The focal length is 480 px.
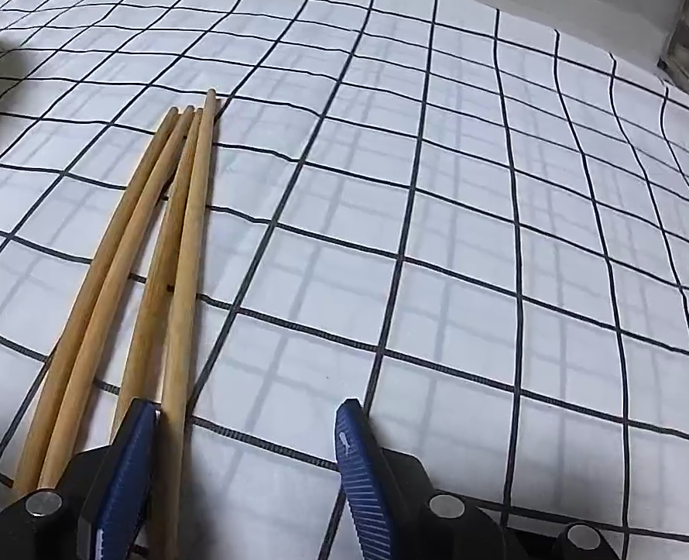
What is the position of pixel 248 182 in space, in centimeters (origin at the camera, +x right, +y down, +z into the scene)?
(-3.7, -3.9, 18.4)

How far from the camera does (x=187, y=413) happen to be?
0.123m

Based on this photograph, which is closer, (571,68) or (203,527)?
(203,527)

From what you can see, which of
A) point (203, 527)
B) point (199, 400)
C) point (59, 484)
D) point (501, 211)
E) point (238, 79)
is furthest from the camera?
point (238, 79)

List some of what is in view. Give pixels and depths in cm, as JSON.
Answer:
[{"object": "checked cloth", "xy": [472, 211], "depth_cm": 19.3}]

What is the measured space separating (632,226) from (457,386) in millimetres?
146

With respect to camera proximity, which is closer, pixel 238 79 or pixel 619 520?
pixel 619 520

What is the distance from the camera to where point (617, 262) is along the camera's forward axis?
7.56 inches

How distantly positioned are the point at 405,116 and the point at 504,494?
180mm

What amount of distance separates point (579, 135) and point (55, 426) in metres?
0.297

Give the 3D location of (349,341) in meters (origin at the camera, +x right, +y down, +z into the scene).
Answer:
(0.002, 0.019, 0.146)

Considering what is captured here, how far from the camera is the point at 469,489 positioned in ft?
0.401

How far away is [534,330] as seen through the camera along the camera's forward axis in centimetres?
16.1

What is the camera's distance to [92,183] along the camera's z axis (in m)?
0.173

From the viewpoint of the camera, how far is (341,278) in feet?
0.528

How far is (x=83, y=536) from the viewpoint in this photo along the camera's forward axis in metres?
0.062

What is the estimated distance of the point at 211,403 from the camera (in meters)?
0.126

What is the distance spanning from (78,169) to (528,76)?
28.8cm
